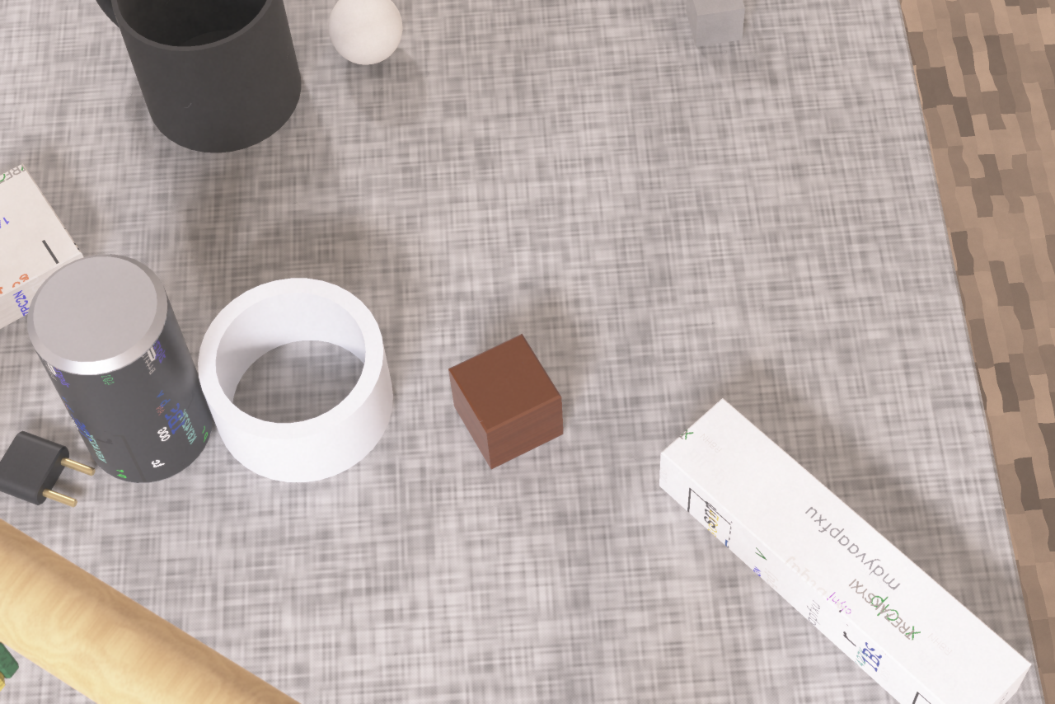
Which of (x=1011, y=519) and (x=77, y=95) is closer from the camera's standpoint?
(x=77, y=95)

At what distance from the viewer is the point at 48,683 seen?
909mm

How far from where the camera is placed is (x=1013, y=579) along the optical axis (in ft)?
3.005

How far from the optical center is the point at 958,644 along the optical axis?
0.860 m

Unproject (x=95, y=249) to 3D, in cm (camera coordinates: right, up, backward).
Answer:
(-24.0, 5.7, -103.6)

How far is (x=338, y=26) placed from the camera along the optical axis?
1.065 meters

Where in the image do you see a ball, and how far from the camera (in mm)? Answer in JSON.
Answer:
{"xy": [365, 30], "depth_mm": 1060}

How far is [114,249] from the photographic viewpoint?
3.398 ft

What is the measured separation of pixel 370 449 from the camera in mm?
965

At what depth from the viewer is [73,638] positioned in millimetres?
481

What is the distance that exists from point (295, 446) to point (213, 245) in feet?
0.538

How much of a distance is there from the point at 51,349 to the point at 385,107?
292 mm

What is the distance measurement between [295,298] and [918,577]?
34.3 centimetres

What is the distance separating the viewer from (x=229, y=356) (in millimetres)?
966

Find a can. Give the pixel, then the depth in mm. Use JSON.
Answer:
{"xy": [121, 367], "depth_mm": 860}

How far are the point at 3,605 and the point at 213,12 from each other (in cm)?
66.2

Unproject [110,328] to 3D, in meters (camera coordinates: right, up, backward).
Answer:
(-0.193, 0.011, -0.866)

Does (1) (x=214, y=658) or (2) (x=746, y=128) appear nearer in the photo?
(1) (x=214, y=658)

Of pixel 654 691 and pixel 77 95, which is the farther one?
pixel 77 95
